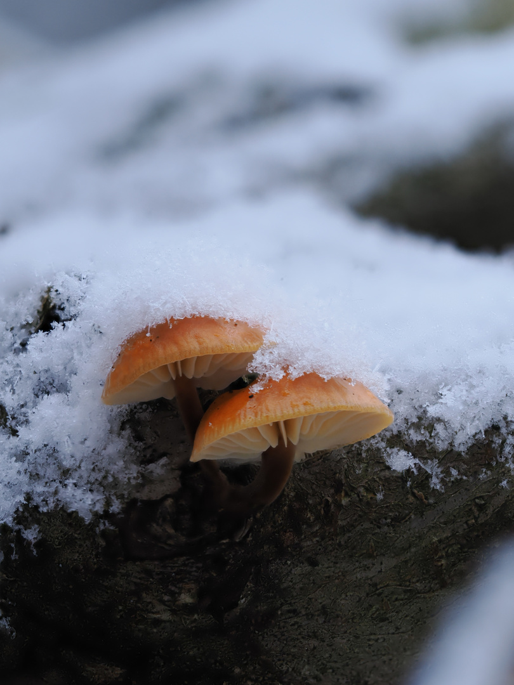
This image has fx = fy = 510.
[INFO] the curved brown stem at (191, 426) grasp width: 0.4 cm
